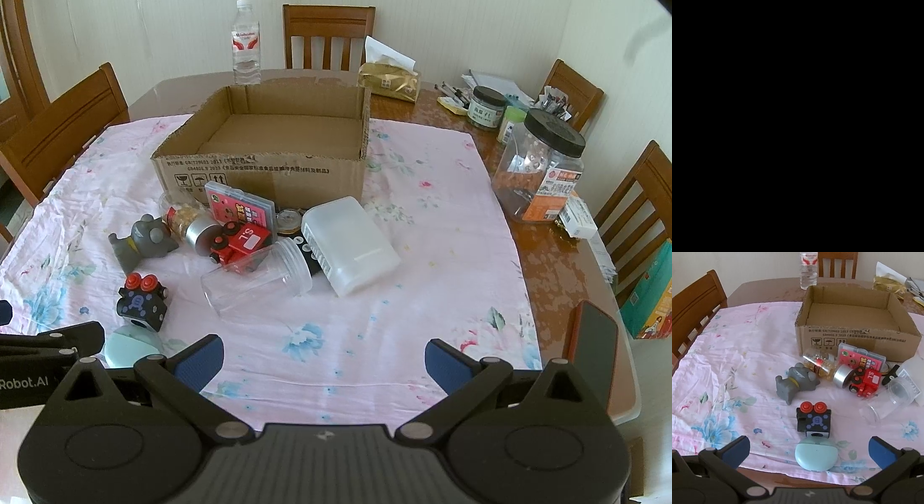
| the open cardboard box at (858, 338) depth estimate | 32 cm |
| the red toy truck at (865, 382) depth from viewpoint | 29 cm |
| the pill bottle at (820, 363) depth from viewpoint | 31 cm |
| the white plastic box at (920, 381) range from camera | 27 cm |
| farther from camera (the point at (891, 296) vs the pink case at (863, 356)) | the point at (891, 296) |
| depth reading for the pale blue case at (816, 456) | 23 cm |
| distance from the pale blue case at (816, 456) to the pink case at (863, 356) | 19 cm |
